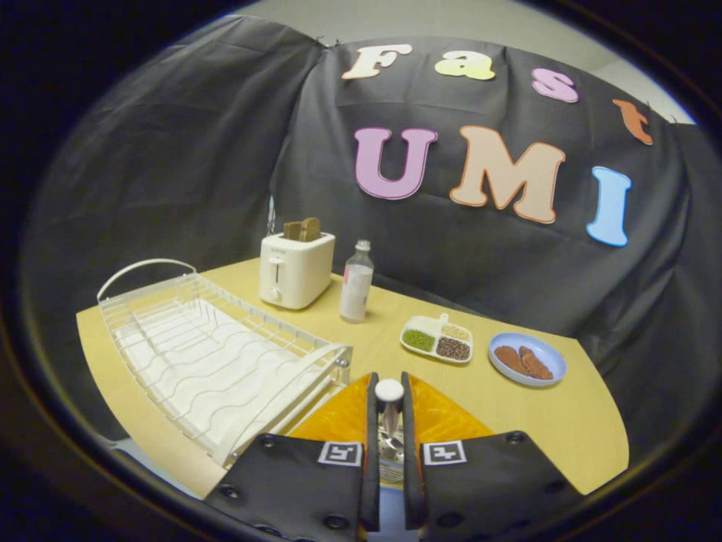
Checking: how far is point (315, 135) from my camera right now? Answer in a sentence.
In camera coordinates, point (315, 135) has a depth of 0.872 m.
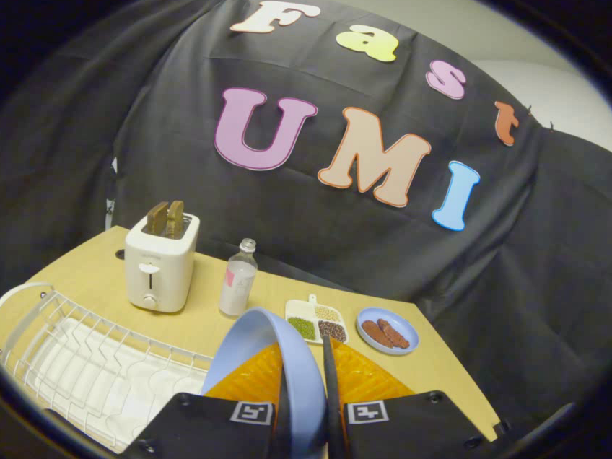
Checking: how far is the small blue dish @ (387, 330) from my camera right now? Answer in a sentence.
In camera coordinates, the small blue dish @ (387, 330) has a depth of 0.579 m.
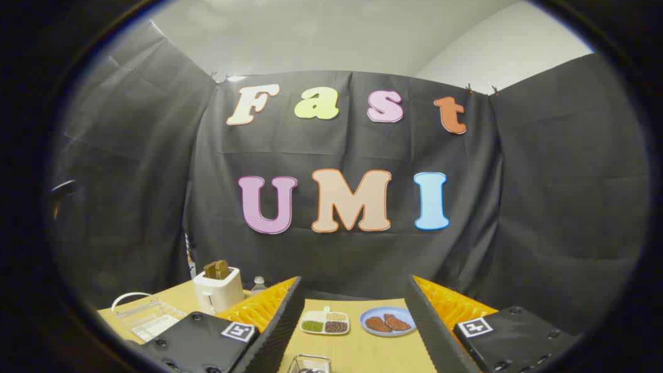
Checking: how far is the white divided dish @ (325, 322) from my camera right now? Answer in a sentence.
In camera coordinates, the white divided dish @ (325, 322) has a depth of 0.540 m.
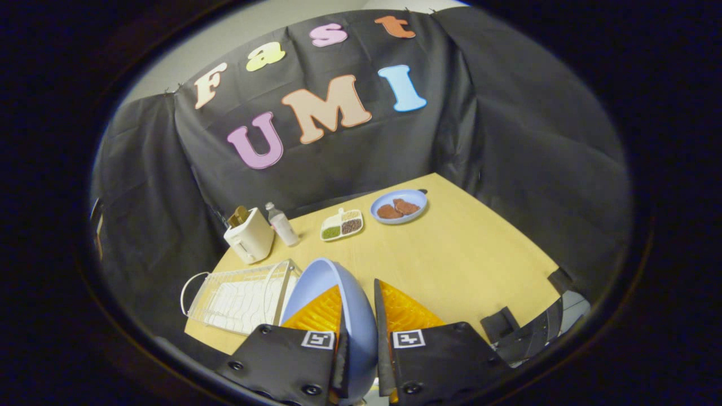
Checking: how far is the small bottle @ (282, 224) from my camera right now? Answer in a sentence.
In camera coordinates, the small bottle @ (282, 224) has a depth of 0.607 m.
